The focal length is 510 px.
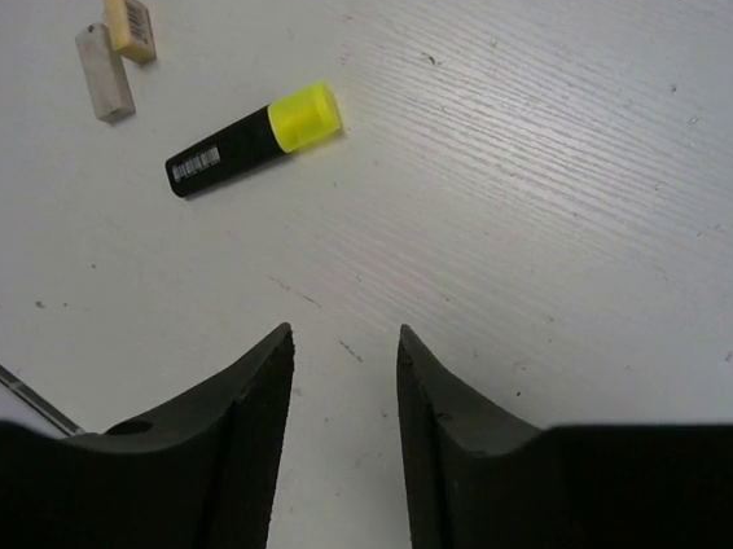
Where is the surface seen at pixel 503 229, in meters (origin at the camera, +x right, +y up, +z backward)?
(0.065, 0.021, -0.243)

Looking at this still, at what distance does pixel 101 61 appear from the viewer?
0.297m

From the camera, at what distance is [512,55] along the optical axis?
0.782 feet

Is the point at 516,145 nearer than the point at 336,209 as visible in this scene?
Yes

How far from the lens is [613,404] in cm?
23.2

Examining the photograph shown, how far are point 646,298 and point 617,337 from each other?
0.022 meters

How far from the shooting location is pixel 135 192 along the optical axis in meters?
0.307

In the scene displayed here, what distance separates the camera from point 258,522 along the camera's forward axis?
0.102 meters

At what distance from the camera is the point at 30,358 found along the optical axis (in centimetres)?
34.0

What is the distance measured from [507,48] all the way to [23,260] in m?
0.328

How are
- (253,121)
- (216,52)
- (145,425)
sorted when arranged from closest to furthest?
(145,425)
(253,121)
(216,52)

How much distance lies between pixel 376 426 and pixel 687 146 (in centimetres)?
19.7

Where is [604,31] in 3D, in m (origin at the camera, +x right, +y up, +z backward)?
(0.106, 0.109, -0.226)

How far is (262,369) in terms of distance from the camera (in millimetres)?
107

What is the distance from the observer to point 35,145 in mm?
330

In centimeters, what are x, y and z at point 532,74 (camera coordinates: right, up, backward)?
(7.8, 9.3, -23.6)

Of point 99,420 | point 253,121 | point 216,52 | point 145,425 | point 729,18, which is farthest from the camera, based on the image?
point 99,420

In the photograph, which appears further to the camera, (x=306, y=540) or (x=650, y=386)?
(x=306, y=540)

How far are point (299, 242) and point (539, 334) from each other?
132 mm

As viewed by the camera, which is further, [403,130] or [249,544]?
[403,130]

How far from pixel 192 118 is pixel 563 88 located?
0.201 metres

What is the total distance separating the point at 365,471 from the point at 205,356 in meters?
0.114

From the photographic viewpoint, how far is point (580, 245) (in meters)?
0.233
